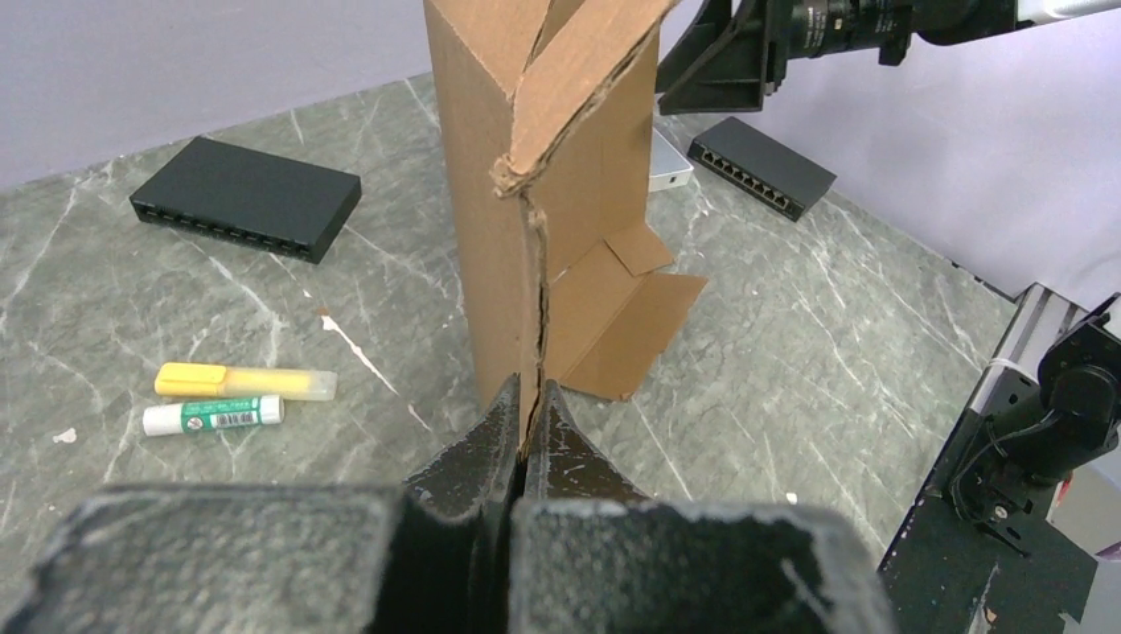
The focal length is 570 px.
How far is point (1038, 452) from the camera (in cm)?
45.0
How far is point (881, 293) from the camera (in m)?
0.611
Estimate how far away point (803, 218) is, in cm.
67.4
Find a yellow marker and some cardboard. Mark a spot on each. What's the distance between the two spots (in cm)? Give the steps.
Yellow marker: pixel (184, 379), depth ≈ 38.6 cm
Cardboard: pixel (594, 311), depth ≈ 50.1 cm
Difference across the image ≈ 29.1 cm
Depth difference = 50.1 - 38.6 = 11.5 cm
Distance = √(difference across the image² + depth difference²) = √(29.1² + 11.5²) = 31.3 cm
